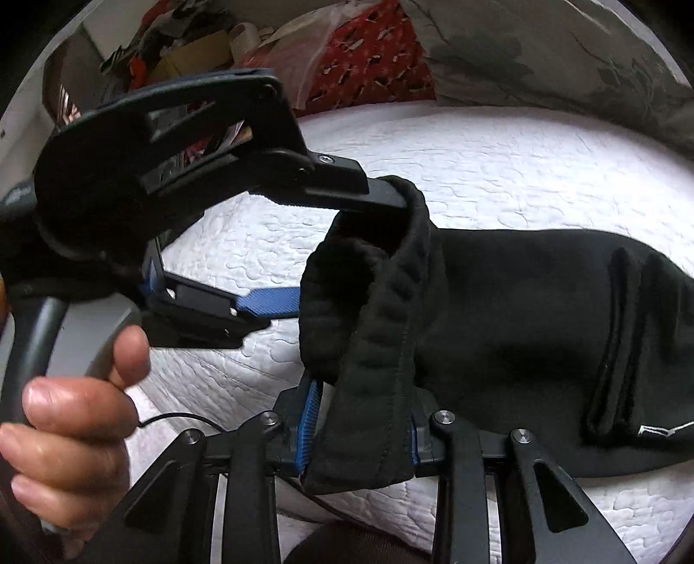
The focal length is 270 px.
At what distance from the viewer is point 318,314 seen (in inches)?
4.20

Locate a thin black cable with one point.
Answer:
[173,414]

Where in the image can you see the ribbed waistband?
[391, 313]

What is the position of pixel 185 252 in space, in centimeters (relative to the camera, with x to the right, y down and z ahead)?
(-25.0, -6.5, 34.2)

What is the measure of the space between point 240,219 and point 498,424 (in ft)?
1.143

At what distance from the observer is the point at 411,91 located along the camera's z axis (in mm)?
384

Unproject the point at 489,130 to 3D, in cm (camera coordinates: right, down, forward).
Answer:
(16.5, -19.8, 24.6)

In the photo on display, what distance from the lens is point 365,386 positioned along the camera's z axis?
0.079 metres

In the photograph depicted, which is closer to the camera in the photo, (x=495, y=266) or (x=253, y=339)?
(x=495, y=266)

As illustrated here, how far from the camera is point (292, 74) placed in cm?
41.8

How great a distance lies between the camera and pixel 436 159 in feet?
0.796

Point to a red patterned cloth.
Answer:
[369, 57]

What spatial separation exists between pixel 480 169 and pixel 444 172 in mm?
36

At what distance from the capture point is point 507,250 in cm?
15.9

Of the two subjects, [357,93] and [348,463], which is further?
[357,93]

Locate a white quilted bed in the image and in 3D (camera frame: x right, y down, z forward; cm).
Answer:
(521, 165), at (16.2, -12.5, 19.8)

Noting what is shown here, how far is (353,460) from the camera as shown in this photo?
6.9 centimetres

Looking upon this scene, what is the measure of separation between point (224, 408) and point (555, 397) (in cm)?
22.2

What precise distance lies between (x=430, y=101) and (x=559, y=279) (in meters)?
0.381

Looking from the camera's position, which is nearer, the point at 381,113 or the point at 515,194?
the point at 515,194

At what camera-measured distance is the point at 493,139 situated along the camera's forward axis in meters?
0.234
